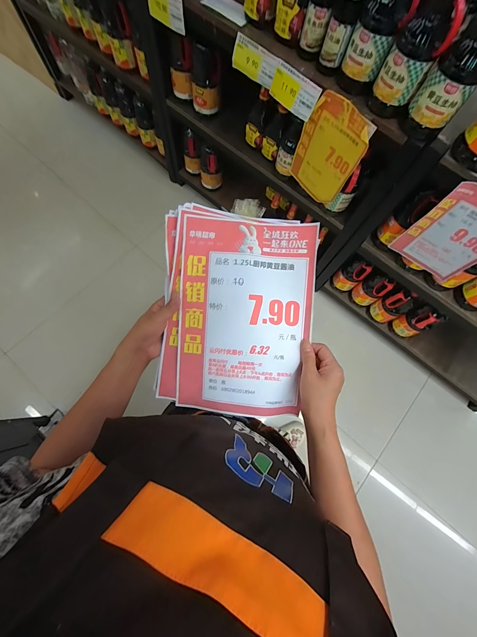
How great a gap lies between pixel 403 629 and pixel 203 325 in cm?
201.2

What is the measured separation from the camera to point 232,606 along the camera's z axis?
17.4 centimetres

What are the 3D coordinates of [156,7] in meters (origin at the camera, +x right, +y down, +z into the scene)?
(-0.259, -0.976, 0.830)

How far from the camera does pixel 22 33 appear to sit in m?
1.61

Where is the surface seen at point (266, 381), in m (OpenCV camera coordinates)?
(0.042, 0.094, 0.405)

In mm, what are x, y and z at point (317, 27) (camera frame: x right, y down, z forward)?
(196, -720, 657)

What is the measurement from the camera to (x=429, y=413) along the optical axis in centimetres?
163.5

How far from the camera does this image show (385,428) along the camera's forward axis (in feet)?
4.15

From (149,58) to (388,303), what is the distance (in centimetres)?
138.1

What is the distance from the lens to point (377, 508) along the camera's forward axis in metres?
1.67

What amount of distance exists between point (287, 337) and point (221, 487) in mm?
233

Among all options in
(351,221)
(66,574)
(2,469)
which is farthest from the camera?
(351,221)

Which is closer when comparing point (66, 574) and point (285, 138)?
point (66, 574)

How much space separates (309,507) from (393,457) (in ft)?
6.06

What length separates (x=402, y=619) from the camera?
1391 mm

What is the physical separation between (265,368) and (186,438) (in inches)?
7.04

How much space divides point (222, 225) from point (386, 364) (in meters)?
1.24

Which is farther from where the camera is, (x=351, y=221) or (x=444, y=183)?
(x=351, y=221)

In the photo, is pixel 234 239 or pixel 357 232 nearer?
pixel 234 239

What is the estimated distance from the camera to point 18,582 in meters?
0.15

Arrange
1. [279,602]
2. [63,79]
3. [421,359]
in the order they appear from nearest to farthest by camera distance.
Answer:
1. [279,602]
2. [421,359]
3. [63,79]

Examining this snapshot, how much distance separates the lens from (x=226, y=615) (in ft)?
0.56

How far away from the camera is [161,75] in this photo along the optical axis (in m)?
1.05
